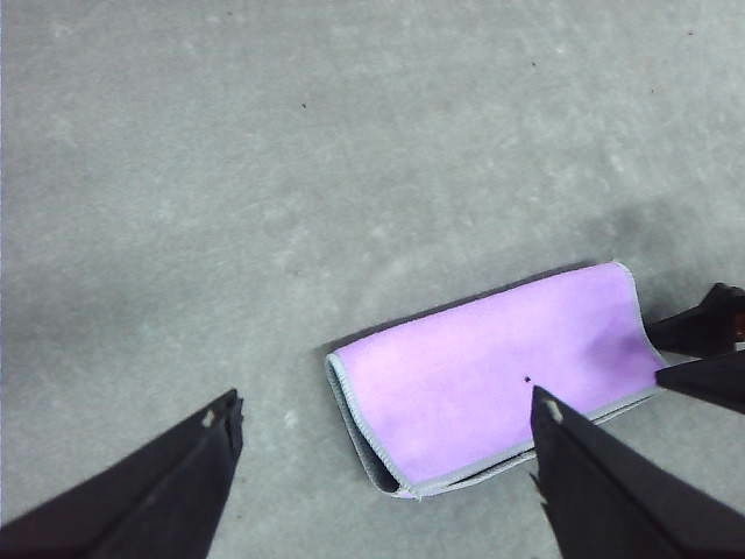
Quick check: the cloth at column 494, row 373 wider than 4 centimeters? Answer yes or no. Yes.
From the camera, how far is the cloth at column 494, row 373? Somewhere near 36.7 centimeters.
